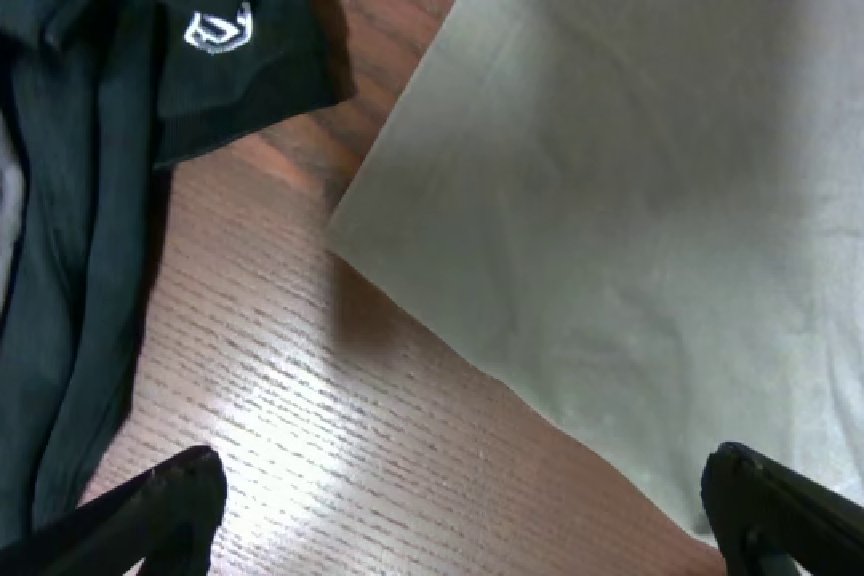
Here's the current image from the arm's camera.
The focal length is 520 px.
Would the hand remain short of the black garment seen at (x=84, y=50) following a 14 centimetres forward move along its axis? no
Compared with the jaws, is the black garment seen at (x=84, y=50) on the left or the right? The answer is left.
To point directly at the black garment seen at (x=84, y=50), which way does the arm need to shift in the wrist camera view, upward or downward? Should be up.
